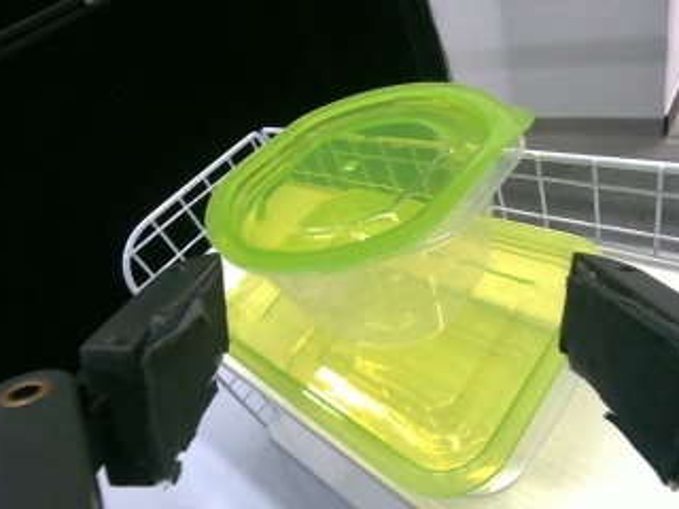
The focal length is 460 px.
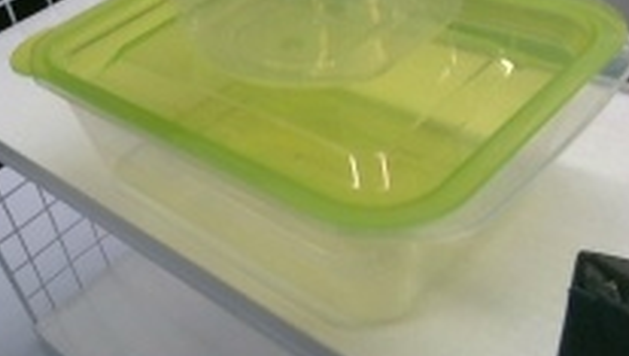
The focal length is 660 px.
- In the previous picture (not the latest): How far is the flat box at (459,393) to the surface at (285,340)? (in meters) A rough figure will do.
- About 0.08 metres
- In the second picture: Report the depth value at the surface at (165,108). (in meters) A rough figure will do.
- About 0.18 metres
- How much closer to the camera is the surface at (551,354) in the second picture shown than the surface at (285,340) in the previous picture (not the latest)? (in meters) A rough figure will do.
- 0.03 metres
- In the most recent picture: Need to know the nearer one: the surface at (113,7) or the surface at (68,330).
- The surface at (113,7)
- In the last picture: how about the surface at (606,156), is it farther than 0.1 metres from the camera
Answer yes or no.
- Yes
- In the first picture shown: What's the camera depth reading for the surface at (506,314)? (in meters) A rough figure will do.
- About 0.17 metres
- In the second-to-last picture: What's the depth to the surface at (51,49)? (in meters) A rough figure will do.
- About 0.97 metres
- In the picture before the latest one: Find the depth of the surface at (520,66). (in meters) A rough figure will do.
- About 1.62 metres
